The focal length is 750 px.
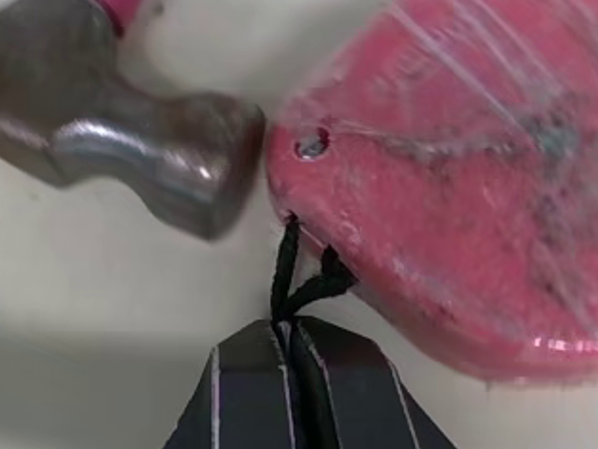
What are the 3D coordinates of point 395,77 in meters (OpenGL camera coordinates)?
(0.011, 0.018, -0.096)

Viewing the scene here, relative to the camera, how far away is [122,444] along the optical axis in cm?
9.3

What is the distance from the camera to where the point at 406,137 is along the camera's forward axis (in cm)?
9.1

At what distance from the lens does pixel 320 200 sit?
89 mm

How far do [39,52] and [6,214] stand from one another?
2.4 centimetres

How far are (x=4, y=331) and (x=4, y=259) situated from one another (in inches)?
0.43

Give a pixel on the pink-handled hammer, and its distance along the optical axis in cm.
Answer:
(77, 101), 10.3 cm

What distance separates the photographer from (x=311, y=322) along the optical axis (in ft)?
0.31

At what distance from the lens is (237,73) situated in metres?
0.11

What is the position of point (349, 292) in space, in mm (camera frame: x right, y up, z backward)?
(6, -8, -95)

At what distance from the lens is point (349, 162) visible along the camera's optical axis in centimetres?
9.0

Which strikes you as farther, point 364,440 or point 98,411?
point 98,411

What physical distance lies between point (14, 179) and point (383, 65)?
0.181 ft

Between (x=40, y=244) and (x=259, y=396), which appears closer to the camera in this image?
(x=259, y=396)

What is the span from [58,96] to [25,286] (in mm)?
27

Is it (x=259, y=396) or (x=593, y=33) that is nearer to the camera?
(x=259, y=396)

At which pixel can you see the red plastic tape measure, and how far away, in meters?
(532, 206), 0.087 meters

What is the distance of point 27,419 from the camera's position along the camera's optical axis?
0.10 metres

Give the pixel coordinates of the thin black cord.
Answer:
(286, 278)

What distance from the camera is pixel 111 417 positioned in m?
0.10
